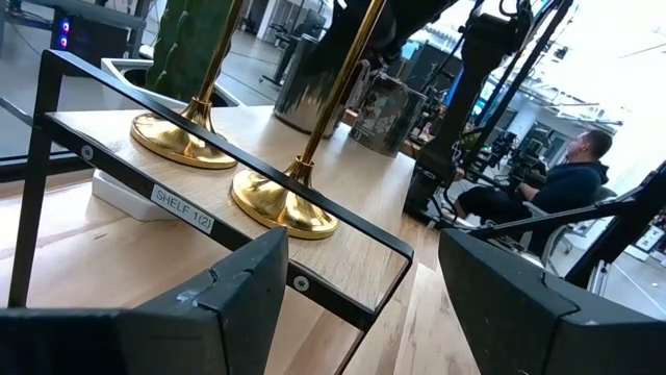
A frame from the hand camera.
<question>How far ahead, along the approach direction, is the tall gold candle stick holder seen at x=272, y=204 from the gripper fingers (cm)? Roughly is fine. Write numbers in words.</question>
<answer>Seven centimetres</answer>
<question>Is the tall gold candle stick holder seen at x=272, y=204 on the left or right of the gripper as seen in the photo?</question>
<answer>Left</answer>
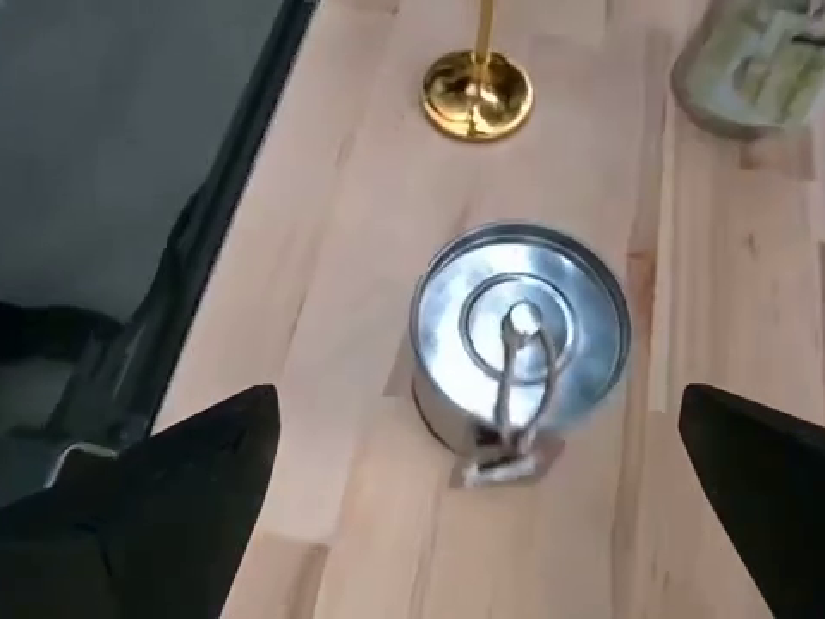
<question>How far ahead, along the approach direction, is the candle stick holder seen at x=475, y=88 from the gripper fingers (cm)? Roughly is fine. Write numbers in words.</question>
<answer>Twenty-five centimetres</answer>
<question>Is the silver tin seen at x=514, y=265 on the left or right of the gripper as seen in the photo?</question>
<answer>Right</answer>
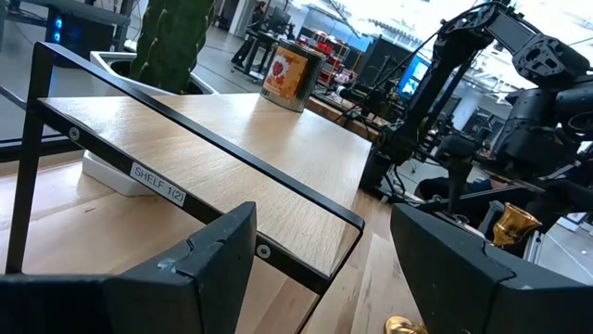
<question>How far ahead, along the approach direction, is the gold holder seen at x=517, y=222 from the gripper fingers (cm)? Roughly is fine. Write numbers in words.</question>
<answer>Twenty-six centimetres</answer>
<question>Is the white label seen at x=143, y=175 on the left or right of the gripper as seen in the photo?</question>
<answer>Left</answer>
